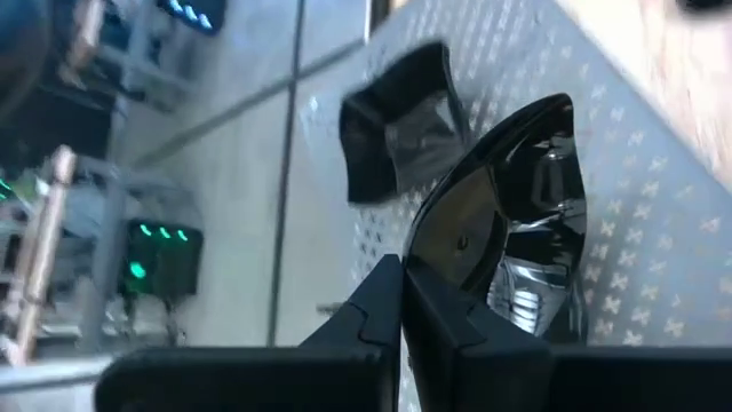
I'd like to know the width of the glossy dark dish at (403, 124). A rough figure will do. Spell it out.
eighty-four millimetres
Could you estimate how far the glossy dark dish at (403, 124) is from the camera? A rough figure will do. Spell it out.
two hundred sixty-three millimetres
